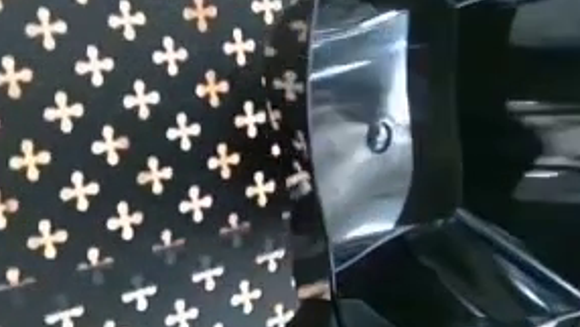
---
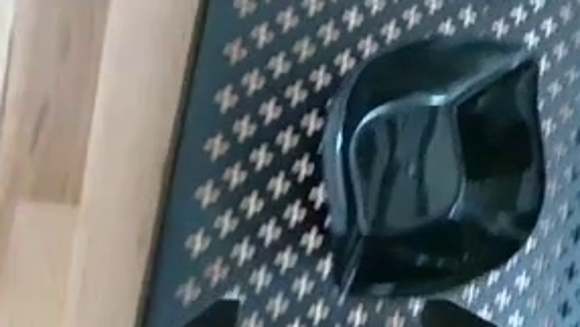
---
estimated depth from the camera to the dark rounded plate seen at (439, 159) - 23.4 cm.
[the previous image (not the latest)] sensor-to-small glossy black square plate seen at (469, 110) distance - 16.0 cm.
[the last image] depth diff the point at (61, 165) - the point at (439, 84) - 9.2 cm.
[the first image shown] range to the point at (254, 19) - 14.6 cm.
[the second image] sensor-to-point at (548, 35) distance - 27.3 cm.
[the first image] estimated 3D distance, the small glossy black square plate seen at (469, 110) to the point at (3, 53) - 10.4 cm.
